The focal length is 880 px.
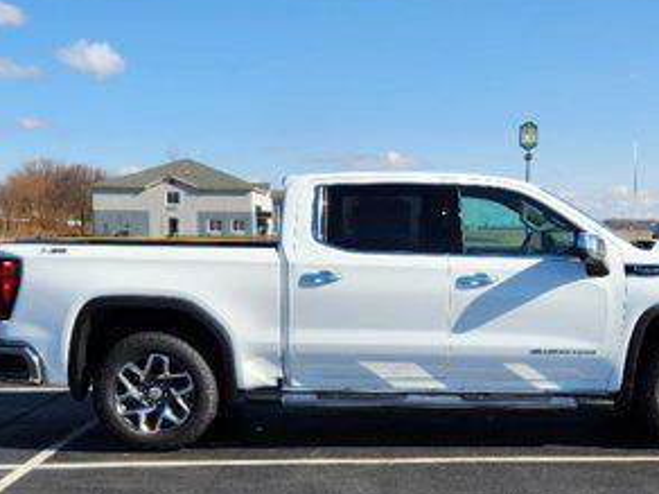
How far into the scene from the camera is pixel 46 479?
5.73 meters

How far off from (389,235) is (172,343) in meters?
1.71

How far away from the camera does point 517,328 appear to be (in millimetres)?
6020

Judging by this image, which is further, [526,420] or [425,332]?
[526,420]

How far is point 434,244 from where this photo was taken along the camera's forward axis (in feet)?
20.3

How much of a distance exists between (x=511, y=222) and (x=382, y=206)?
0.92m

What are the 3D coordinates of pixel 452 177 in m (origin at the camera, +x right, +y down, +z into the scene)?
(0.89, -0.50, 6.36)

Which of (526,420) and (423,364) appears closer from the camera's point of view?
(423,364)

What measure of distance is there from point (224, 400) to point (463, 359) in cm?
176

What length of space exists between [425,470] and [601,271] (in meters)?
1.82

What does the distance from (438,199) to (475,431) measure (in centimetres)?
189

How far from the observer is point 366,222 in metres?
6.28

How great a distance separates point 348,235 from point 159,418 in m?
1.90

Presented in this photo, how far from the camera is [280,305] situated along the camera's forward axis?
20.2 ft

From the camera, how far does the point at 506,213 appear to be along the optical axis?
6.24m

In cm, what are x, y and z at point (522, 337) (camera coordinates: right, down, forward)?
(135, 63, 602)

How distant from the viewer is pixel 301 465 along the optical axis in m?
5.89

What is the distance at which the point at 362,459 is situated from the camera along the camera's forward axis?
19.7ft

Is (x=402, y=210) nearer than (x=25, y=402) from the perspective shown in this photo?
Yes

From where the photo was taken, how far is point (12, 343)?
634 cm

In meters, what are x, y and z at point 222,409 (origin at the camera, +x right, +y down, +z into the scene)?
(-0.78, 1.20, 6.46)
